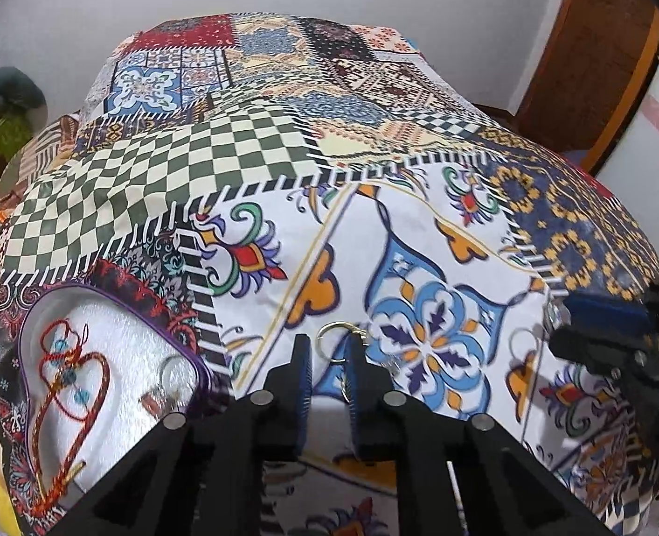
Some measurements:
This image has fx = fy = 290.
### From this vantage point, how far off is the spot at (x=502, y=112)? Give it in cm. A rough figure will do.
168 centimetres.

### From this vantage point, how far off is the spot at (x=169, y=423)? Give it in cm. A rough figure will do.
6 centimetres.

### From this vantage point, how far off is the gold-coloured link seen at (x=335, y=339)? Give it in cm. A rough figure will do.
13 centimetres.

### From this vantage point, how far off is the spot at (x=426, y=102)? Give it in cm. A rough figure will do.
42 centimetres.

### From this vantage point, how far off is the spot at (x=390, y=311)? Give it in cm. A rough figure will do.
14 centimetres.

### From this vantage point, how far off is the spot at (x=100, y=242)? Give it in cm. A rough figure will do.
13 centimetres.

